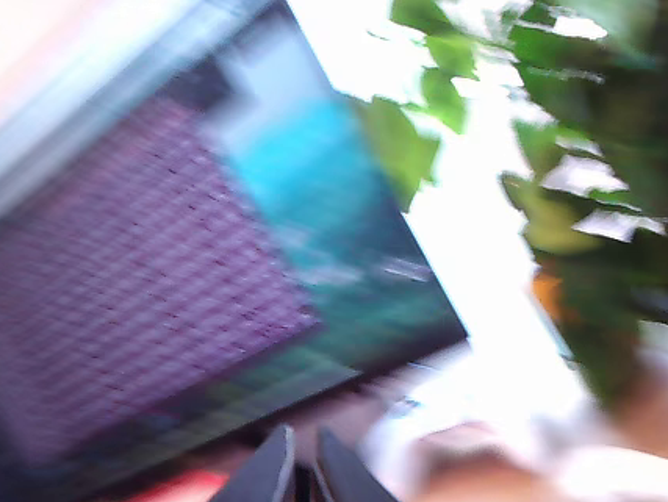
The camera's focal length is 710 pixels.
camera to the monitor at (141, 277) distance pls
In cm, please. 54.7 centimetres
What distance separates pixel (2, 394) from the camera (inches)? 25.2 inches
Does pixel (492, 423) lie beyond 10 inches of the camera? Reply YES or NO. YES
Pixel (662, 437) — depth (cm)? 45.5 centimetres
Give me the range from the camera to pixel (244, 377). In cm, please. 53.7 centimetres
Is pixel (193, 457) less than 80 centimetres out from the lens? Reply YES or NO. YES
